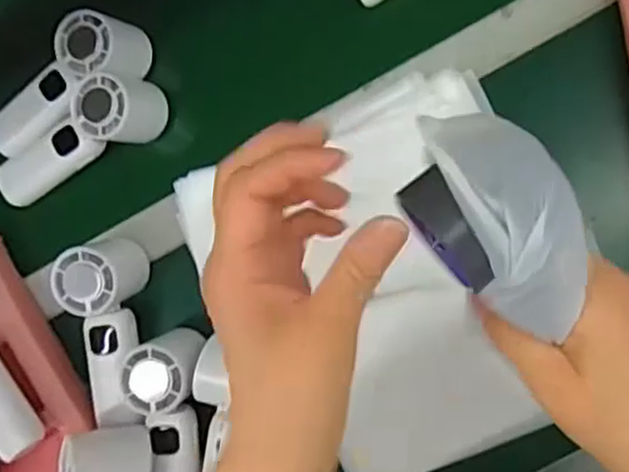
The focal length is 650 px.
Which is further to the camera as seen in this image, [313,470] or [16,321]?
[16,321]

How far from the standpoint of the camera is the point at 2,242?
2.039ft

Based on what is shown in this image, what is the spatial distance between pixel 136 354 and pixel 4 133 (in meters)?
0.236

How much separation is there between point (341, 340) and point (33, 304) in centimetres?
43.1

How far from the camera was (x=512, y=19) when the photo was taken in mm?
509

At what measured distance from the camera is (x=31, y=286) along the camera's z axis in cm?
62.4

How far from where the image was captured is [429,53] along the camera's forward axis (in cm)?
53.0

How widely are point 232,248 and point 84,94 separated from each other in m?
0.349

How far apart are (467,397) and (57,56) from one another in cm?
43.8

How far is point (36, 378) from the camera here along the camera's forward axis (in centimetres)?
58.9

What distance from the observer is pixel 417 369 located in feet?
1.723

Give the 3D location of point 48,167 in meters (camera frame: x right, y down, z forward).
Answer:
(-0.220, -0.061, 0.593)

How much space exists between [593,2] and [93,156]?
0.435 m

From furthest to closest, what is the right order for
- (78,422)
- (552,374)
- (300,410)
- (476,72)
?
(78,422) > (476,72) > (552,374) > (300,410)

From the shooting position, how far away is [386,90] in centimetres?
51.5

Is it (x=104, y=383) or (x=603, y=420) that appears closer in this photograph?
(x=603, y=420)

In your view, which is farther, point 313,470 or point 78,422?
point 78,422

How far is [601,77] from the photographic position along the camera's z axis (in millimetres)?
523

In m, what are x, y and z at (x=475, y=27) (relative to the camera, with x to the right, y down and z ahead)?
(0.135, -0.174, 0.521)

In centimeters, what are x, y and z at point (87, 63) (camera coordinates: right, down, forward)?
(-18.1, -14.2, 56.0)

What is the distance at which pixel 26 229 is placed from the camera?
0.624 metres

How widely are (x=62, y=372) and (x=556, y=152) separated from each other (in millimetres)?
466

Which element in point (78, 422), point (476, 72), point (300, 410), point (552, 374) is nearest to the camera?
point (300, 410)
